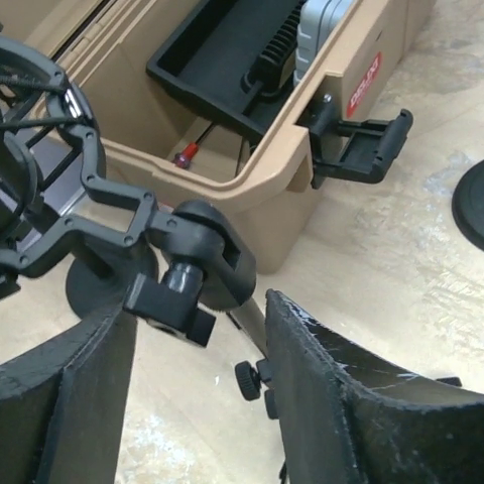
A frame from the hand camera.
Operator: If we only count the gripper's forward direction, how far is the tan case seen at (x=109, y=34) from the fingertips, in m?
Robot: Looks like 0.35 m.
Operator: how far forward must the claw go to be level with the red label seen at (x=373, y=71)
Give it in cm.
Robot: Approx. 34 cm.
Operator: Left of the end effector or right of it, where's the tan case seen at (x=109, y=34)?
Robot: Left, judging by the image.
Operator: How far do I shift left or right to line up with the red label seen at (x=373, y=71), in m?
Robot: Something like 0.17 m to the right.
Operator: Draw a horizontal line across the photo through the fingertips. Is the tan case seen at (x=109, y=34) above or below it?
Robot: In the photo, the tan case seen at (x=109, y=34) is above the fingertips.
